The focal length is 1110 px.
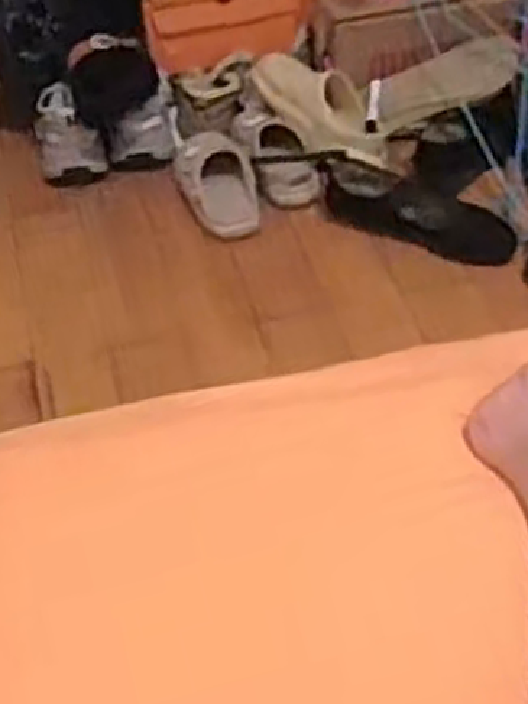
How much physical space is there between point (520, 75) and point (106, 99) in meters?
0.549

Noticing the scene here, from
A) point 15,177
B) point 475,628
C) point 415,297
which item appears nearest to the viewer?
point 475,628

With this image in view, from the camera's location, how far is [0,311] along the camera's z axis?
53.30 inches

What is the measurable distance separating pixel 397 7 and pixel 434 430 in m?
0.921

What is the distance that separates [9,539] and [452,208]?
86.7 cm

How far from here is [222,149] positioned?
4.823 feet

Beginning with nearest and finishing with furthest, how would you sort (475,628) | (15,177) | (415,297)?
(475,628), (415,297), (15,177)

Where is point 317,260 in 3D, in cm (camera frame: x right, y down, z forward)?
(6.6, -11.4, 141.1)

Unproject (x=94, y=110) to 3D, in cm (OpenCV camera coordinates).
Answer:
(-23.2, -33.0, 150.9)

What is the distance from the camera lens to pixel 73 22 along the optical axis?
155.0 cm

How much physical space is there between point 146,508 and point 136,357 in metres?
0.506

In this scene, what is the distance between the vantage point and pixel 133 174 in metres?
1.525

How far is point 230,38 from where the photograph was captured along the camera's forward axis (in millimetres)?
1589

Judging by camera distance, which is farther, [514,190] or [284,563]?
[514,190]

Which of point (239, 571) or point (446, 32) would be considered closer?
point (239, 571)

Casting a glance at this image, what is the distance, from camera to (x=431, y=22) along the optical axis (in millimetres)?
1553

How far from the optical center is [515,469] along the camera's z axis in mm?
770

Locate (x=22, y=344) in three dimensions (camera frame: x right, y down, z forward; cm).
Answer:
(-29.0, -0.9, 131.6)

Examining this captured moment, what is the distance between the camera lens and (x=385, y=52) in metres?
1.546

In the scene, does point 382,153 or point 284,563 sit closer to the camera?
point 284,563

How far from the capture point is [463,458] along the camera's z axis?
80.2cm

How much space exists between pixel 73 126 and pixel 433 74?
1.606ft

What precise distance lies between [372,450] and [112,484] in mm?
191
